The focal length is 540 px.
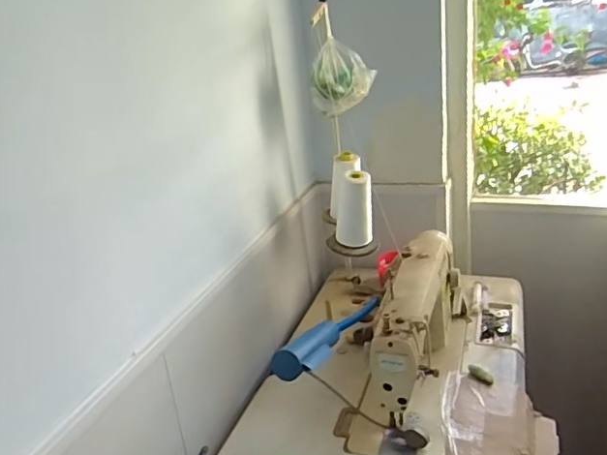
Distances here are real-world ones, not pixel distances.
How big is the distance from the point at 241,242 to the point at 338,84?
0.43m

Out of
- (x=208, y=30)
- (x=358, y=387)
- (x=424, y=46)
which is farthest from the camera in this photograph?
(x=424, y=46)

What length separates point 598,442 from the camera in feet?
5.75

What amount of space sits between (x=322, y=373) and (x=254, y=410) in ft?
0.56

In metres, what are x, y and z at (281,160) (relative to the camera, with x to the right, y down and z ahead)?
(-0.057, -0.171, 1.376)

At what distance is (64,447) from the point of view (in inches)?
28.94

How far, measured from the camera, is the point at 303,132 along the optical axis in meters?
1.50

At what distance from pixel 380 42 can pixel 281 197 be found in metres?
0.48

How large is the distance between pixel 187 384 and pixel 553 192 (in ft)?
7.43

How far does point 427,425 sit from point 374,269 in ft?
1.87

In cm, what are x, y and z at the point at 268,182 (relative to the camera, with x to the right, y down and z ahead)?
(-8.4, -10.9, 130.4)

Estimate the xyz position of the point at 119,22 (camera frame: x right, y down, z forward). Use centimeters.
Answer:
(-28.1, -31.3, 81.2)

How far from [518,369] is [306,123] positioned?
0.81 m

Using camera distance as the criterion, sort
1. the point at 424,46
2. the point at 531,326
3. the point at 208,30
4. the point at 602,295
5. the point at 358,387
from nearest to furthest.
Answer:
the point at 208,30 → the point at 358,387 → the point at 424,46 → the point at 602,295 → the point at 531,326

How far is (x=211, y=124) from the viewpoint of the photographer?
1051mm

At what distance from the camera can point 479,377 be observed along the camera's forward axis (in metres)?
1.12

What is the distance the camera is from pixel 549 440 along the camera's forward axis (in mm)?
1047

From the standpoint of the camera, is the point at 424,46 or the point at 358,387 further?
the point at 424,46

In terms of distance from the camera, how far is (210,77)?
3.352 feet

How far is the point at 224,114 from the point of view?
108.0 cm

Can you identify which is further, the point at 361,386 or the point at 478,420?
the point at 361,386

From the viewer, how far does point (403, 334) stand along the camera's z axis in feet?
3.01

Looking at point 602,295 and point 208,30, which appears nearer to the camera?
point 208,30
